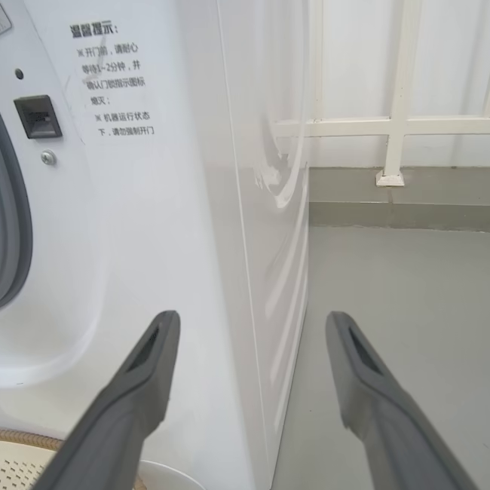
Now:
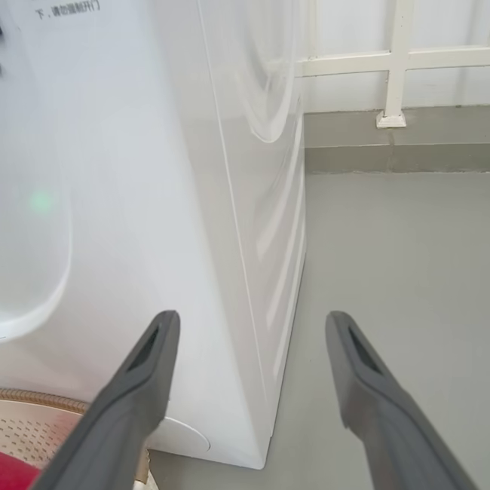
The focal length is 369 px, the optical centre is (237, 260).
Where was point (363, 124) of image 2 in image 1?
[364, 181]
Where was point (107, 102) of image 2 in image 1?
[148, 198]
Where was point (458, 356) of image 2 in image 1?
[454, 415]
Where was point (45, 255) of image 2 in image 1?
[72, 310]
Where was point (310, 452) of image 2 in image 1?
out of view
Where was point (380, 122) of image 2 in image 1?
[379, 180]
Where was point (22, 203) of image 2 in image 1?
[57, 266]
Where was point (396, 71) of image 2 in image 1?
[396, 136]
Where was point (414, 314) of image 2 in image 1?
[411, 370]
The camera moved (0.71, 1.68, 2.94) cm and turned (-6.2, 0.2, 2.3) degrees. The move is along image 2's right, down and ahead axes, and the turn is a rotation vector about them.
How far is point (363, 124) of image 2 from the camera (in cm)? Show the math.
Same point in image 1: (364, 181)
Lens distortion: small
With the camera's turn undone = (364, 181) rotated by (6.2, -0.2, -2.3) degrees = (362, 133)
Shift in y = 133 - 124 = 9 px, too small to triangulate
Depth: about 95.6 cm
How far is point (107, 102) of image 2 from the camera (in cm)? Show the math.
Same point in image 1: (148, 198)
Lens distortion: small
With the camera's turn undone = (148, 198) rotated by (6.2, -0.2, -2.3) degrees = (141, 160)
Shift in y = 160 - 102 = 58 px
Pixels from centre = 160 - 260 = -100 px
Depth = (focal length * move down - pixels from centre * move ahead) / shift = (369 * 1.68 - (-100) * 2.94) / 58 = (619.92 - (-294)) / 58 = 913.92 / 58 = 15.8 cm
